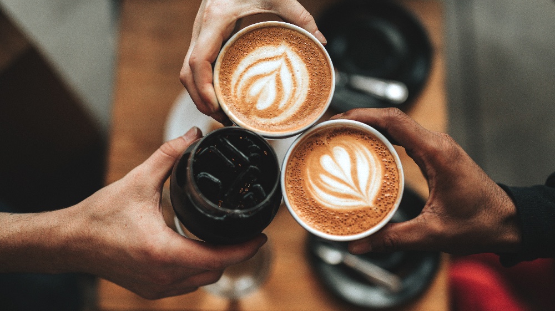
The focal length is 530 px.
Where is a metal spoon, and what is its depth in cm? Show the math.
Pixel: (360, 266)
Endpoints: (316, 248), (401, 285)
Size in pixels = √((401 - 316)² + (285 - 248)²) = 93 px
Real size ≈ 8.9 cm
Distance = focal length · real size / size in pixels = 530 · 8.9 / 93 = 50.7 cm
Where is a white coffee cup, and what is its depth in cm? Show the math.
Pixel: (338, 181)
Endpoints: (283, 161), (399, 199)
Size in pixels = √((399 - 283)² + (199 - 161)²) = 122 px
Real size ≈ 9.1 cm
Distance = focal length · real size / size in pixels = 530 · 9.1 / 122 = 39.5 cm
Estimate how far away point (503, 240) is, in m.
0.407
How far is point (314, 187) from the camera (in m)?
0.395
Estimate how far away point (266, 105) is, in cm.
40.5
